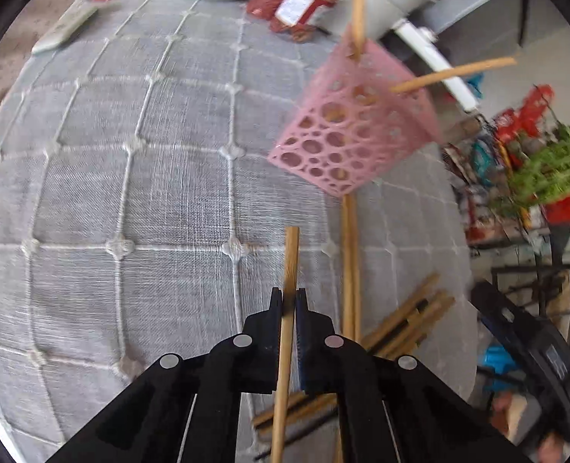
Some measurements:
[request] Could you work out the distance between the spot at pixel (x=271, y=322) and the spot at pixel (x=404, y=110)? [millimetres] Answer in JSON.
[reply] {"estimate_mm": 117}
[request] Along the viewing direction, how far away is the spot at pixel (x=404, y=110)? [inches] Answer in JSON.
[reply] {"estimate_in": 4}
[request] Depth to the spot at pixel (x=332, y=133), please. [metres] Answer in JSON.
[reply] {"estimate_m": 0.13}
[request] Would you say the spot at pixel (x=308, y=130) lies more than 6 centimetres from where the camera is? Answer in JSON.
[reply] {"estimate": true}
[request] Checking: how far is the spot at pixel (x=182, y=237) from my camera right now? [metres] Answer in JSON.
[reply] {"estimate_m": 0.13}
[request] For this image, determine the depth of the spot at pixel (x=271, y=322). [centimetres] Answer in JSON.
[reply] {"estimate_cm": 8}
